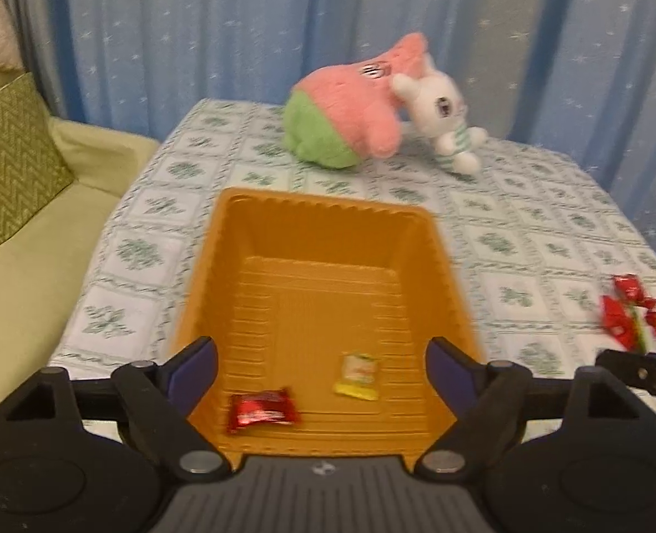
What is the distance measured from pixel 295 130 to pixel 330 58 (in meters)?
0.44

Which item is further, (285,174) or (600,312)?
(285,174)

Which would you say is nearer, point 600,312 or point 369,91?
point 600,312

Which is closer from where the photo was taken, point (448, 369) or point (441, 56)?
point (448, 369)

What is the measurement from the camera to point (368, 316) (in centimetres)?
38.3

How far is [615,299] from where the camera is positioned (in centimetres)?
44.4

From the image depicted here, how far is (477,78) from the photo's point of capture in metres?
0.74

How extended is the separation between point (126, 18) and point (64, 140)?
0.39 m

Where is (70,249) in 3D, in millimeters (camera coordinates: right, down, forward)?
(-605, -33, 842)

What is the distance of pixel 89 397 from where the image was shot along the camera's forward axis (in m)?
0.08

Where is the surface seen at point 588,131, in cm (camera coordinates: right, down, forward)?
(60.1, -30.2, 78.1)

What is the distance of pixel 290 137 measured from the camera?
1.868ft

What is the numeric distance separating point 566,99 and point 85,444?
990 mm

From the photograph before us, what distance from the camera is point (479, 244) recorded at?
485mm

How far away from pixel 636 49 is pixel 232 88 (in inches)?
38.54

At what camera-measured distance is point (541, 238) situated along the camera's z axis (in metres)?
0.52

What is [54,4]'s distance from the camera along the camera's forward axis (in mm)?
827
